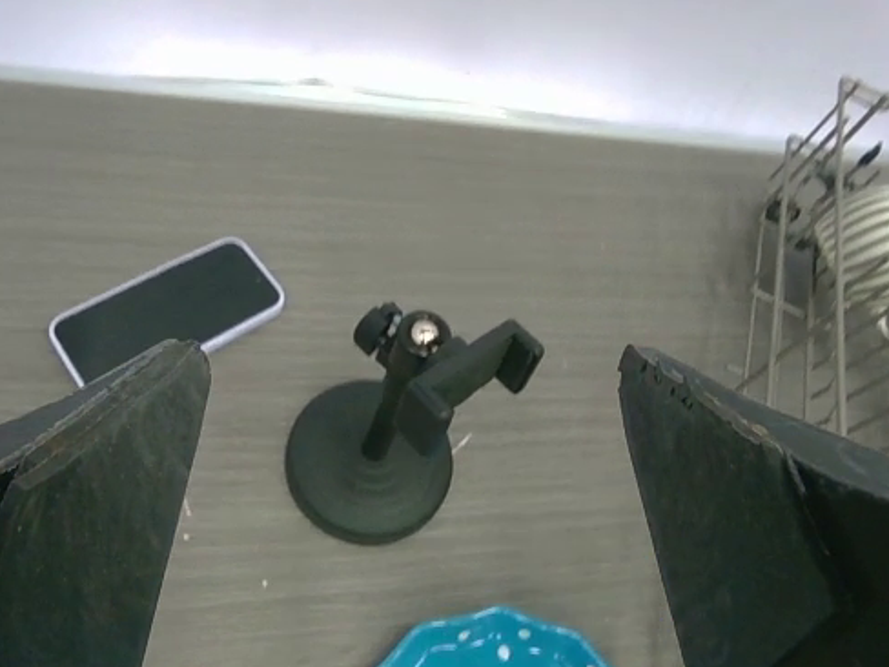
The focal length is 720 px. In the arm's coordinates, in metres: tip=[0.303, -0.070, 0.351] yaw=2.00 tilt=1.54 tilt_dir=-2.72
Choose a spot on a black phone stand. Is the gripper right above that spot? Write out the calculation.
Black phone stand: pixel (367, 454)
Spot straight below the gripper: (291, 657)
Offset right in the image ≈ 0.034 m
Offset up in the image ≈ 0.116 m
Image right, in the arm's axes = (cos(yaw), sin(yaw)) = (cos(2.00), sin(2.00)) = (-0.416, 0.909)
Image up, in the arm's axes = (-sin(yaw), cos(yaw)) = (-0.909, -0.416)
Move = offset right · image right + offset up · image up = 0.034 · (-0.416, 0.909) + 0.116 · (-0.909, -0.416) = (-0.120, -0.017) m
Goal = tip + move = (0.303, -0.070) + (-0.120, -0.017) = (0.183, -0.087) m
Length of the move = √((-0.120)² + (-0.017)²) = 0.121 m
Lined up (within 0.02 m)? 0.121 ≥ 0.02, so no
